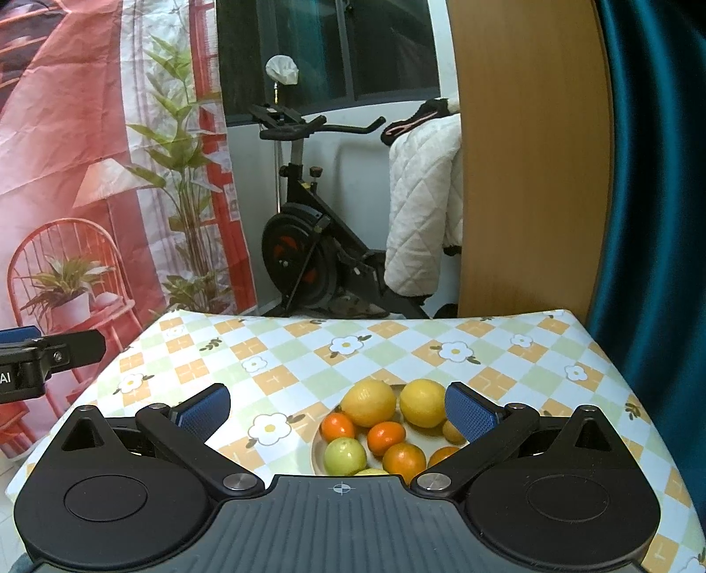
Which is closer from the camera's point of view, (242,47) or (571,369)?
(571,369)

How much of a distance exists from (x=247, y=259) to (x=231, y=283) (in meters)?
0.12

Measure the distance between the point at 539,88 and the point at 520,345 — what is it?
46.6 centimetres

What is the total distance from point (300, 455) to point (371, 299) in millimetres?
988

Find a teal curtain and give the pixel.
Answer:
(652, 198)

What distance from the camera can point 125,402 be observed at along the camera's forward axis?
44.4 cm

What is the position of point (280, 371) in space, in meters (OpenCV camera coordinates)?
(-0.092, 0.097, 0.499)

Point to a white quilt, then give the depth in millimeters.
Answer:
(419, 211), 808 millimeters

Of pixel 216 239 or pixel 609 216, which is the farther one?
pixel 216 239

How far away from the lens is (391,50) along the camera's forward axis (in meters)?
1.12

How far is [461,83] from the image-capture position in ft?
1.64

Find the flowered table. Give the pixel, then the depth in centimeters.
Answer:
(486, 348), 48.8 centimeters

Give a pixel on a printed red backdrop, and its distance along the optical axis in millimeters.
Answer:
[88, 176], 705 millimeters

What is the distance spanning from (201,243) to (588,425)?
120.5 centimetres

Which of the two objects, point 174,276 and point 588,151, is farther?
point 174,276

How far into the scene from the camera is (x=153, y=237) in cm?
94.7

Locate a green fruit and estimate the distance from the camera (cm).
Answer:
[344, 454], 30.0 cm

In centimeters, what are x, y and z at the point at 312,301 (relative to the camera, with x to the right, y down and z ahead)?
(-12.8, -3.4, 151.2)

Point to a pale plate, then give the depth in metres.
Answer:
(315, 446), 0.340 metres

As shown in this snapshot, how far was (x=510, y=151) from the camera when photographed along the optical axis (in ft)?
1.67

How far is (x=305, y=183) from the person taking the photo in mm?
1279

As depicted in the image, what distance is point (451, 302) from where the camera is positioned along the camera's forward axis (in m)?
1.37

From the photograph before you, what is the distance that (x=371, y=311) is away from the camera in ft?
5.11
